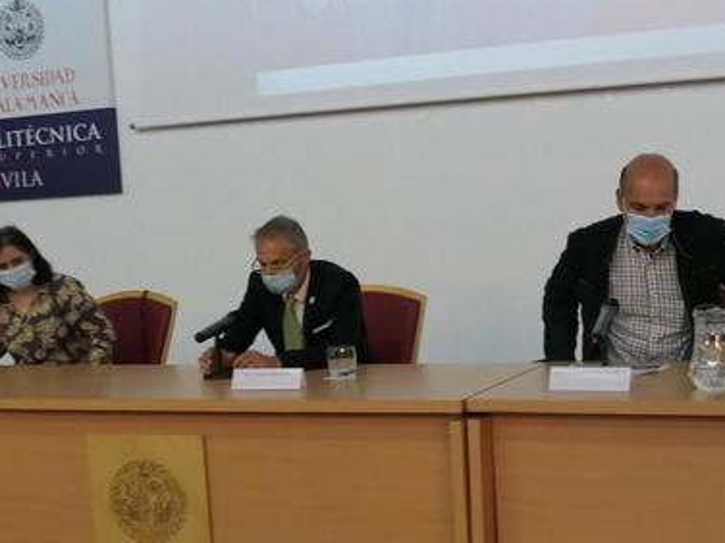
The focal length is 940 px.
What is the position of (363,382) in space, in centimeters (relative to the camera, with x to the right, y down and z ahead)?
(0, 24, 202)

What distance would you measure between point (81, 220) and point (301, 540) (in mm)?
2869

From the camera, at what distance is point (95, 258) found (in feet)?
14.3

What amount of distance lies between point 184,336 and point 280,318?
1709 mm

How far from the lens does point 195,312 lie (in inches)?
163

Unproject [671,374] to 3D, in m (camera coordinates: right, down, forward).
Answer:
(0.63, 0.21, 1.85)

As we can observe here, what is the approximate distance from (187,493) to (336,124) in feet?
6.93

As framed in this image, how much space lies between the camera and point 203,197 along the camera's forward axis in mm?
4086

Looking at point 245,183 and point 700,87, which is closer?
point 700,87

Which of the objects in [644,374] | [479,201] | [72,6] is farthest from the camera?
[72,6]

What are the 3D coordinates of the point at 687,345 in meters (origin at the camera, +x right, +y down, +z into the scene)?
(0.81, 0.18, 2.26)

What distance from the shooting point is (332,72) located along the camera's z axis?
12.2 ft

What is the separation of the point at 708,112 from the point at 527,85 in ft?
2.14

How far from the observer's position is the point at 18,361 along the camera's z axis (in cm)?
304

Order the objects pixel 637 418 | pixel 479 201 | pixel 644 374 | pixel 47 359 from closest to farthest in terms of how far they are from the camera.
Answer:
1. pixel 637 418
2. pixel 644 374
3. pixel 47 359
4. pixel 479 201

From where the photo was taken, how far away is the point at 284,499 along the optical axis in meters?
1.86

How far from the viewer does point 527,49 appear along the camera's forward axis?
3.39m

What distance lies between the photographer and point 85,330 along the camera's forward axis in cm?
302

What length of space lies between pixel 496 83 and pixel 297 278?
4.43ft

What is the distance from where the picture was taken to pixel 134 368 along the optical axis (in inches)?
101

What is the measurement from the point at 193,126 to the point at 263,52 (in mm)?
448

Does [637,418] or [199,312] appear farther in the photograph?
[199,312]

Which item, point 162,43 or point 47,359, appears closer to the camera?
point 47,359
